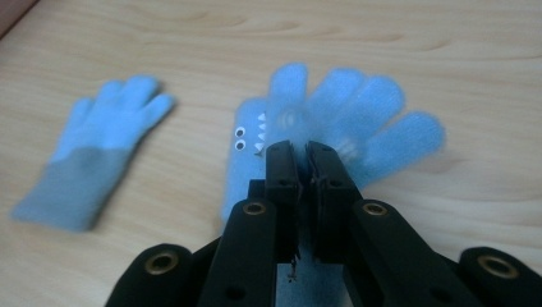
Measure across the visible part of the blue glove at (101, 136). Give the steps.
Physical span ≈ 13.0 cm
Edge pixels: (43, 224), (143, 75)
Span in pixels = √((143 - 43)² + (224 - 75)²) = 179 px
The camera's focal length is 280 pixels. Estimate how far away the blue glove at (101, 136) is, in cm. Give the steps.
Distance from the camera = focal length · physical span / span in pixels = 280 · 13.0 / 179 = 20.3 cm
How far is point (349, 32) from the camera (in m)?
0.23
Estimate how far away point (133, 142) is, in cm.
20.5
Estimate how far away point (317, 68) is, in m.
0.21
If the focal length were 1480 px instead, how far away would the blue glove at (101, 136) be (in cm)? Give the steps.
Distance from the camera = focal length · physical span / span in pixels = 1480 · 13.0 / 179 = 107.5 cm
